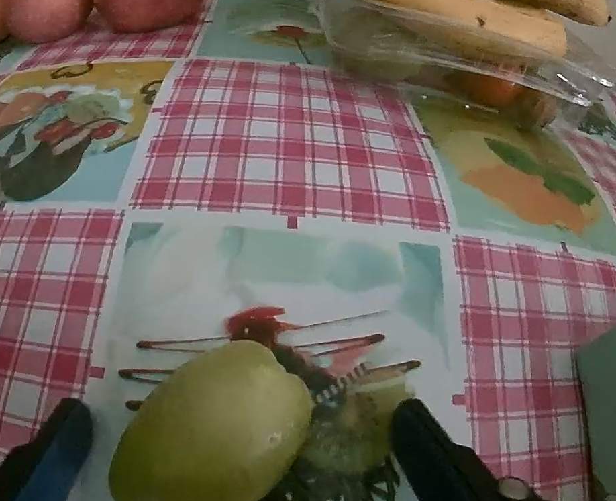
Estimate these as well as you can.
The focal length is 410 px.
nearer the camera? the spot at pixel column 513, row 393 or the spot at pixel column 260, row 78 spot at pixel column 513, row 393
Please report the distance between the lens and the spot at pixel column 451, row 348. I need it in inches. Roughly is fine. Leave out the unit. 5
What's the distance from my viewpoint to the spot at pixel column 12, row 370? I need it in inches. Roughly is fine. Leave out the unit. 4
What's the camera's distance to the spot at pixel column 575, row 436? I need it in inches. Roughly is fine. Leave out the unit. 5
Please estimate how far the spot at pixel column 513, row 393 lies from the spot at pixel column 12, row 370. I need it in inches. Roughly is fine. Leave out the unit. 7
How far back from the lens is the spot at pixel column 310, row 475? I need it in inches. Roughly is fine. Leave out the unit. 4
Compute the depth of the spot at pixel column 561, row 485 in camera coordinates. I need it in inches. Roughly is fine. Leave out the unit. 4
